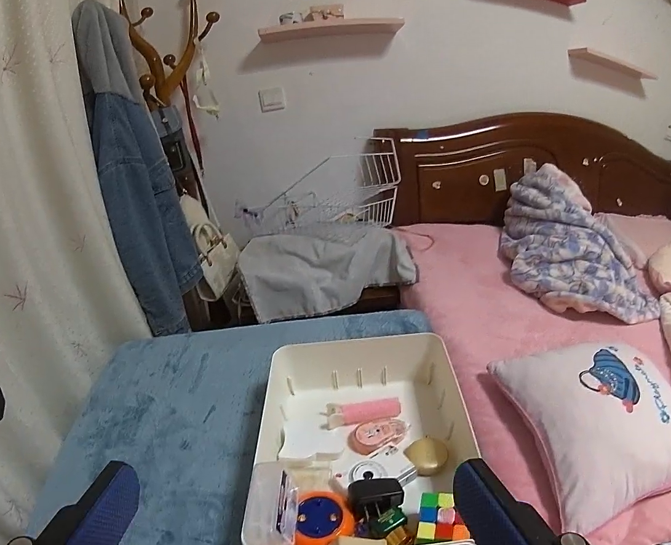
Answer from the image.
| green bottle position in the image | Can't see any green bottle |
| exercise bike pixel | Not in the image |
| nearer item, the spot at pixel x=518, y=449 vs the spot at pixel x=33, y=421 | The spot at pixel x=33, y=421 |
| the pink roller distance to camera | 49.8cm |
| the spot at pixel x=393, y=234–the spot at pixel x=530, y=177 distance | 63.0cm |
